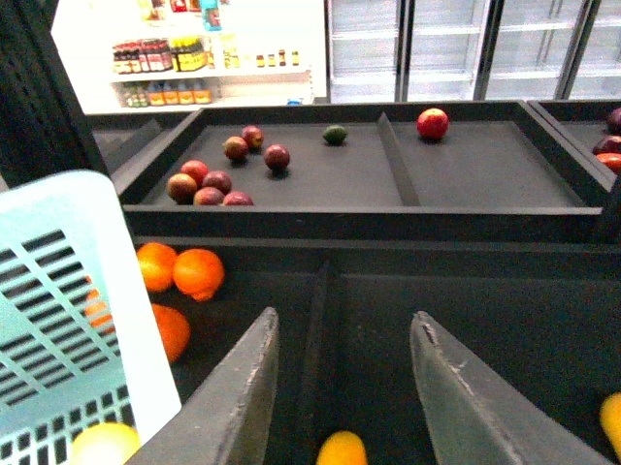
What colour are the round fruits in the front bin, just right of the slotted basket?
Orange
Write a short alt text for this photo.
A gripper reaches toward dark produce bins holding scattered fruit, with white shelves behind them.
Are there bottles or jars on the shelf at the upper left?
Yes, there are rows of small bottles or jars on that shelf.
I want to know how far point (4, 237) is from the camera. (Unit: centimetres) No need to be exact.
26 cm.
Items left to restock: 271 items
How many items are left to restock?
There are 271 items left to restock.
